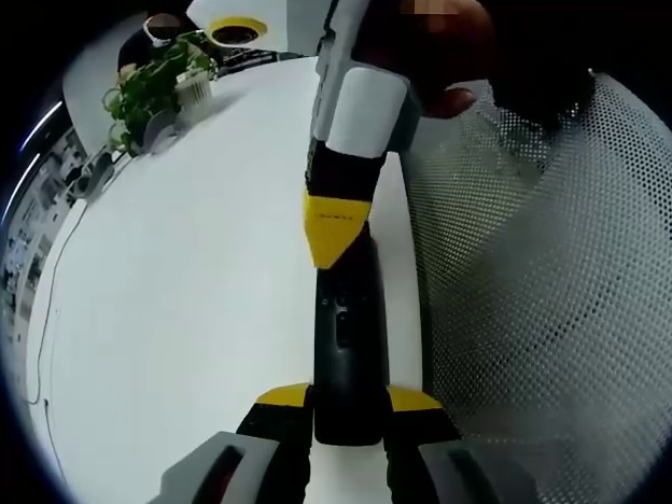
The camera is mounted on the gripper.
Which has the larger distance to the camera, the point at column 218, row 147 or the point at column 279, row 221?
The point at column 218, row 147

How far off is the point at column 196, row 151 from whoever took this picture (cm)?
Around 30.3 cm

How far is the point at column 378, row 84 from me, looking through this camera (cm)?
Around 5.2 cm

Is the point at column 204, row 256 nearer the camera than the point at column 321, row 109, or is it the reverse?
The point at column 321, row 109

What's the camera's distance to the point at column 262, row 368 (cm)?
Around 12.5 cm

